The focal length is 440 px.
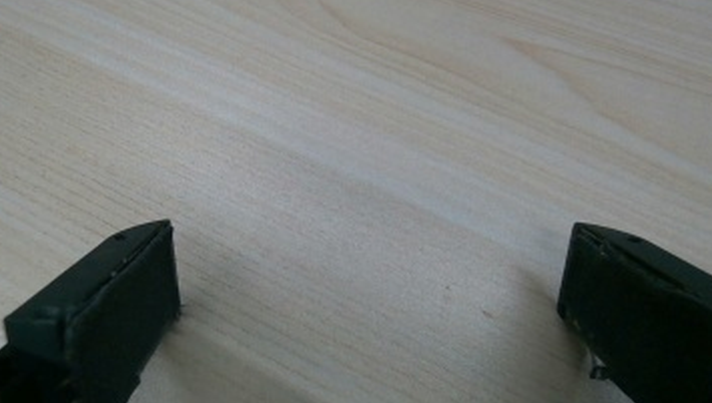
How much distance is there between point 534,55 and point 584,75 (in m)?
0.02

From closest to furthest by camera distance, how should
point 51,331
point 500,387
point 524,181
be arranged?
point 51,331, point 500,387, point 524,181

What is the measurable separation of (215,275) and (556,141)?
10.0 centimetres

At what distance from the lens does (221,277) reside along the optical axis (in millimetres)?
103

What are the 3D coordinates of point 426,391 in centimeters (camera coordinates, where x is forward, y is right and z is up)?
(9.4, 1.5, -4.1)

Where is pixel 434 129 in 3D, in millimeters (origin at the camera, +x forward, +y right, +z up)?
(127, 22, 21)

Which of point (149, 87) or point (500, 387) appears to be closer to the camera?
point (500, 387)

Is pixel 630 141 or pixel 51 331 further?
pixel 630 141

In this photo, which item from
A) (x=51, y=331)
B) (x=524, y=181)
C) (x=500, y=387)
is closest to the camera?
(x=51, y=331)

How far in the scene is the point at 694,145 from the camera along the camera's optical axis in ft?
0.42

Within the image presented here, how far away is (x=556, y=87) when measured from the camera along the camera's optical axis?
0.449 ft

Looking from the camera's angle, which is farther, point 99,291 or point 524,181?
point 524,181

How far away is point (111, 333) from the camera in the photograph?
0.202ft

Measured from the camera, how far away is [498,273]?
0.352 feet

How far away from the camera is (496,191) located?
11.8cm

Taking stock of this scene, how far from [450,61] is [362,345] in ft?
0.30

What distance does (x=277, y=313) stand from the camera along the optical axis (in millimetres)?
100

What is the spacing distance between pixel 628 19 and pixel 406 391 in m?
0.14

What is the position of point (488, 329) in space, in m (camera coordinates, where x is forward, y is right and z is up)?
(0.101, 0.030, -0.029)

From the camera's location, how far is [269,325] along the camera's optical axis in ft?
0.32

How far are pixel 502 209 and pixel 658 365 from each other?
5.5cm

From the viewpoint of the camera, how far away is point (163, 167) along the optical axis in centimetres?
11.6

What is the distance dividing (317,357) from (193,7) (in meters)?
0.12
